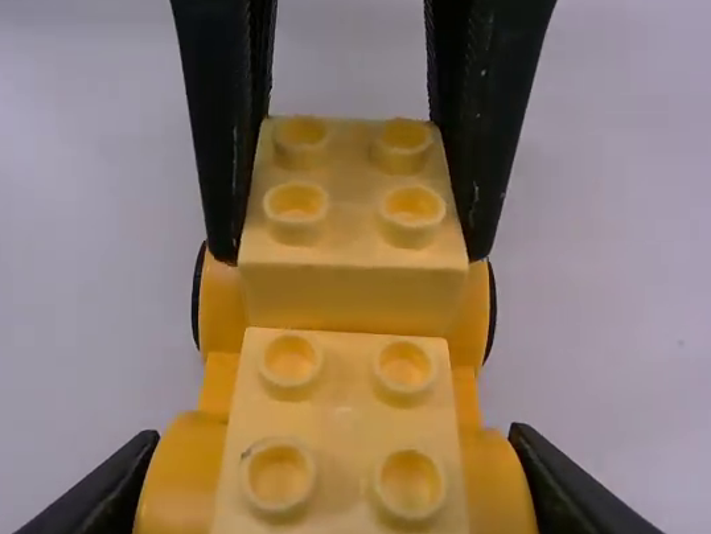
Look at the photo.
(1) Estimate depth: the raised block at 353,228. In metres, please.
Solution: About 0.08 m.
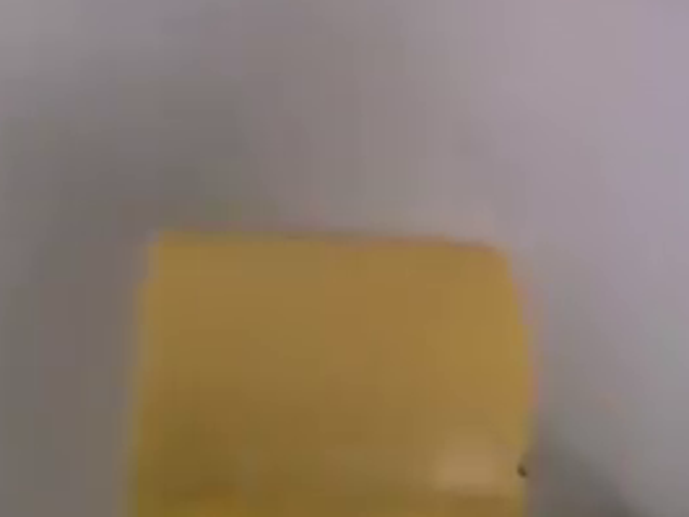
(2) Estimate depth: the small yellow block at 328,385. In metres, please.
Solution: About 0.08 m.
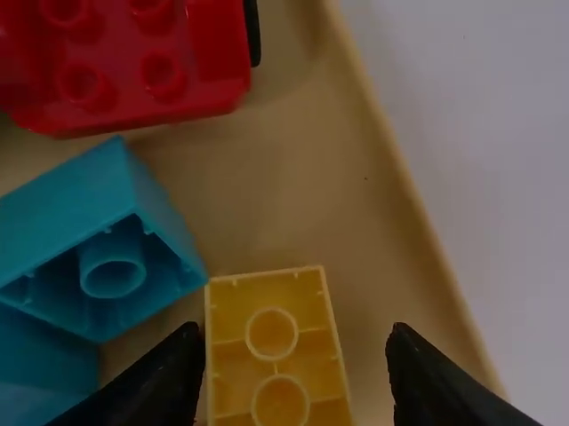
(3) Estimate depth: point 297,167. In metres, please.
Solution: About 0.10 m.
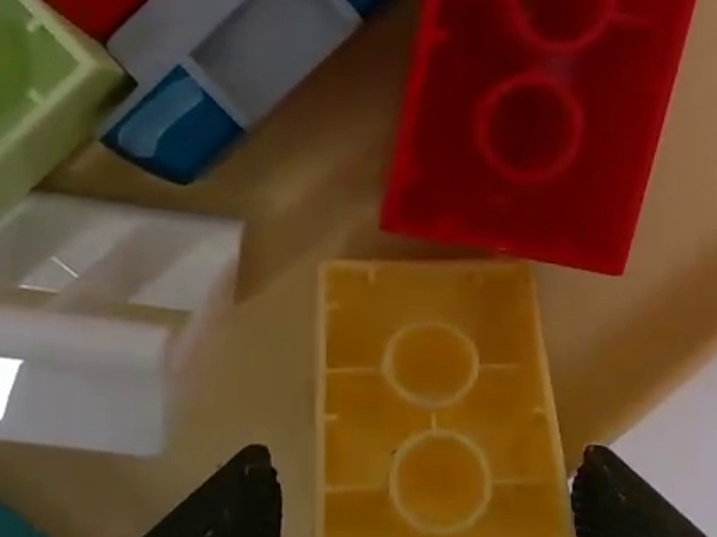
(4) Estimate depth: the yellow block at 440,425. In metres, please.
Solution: About 0.09 m.
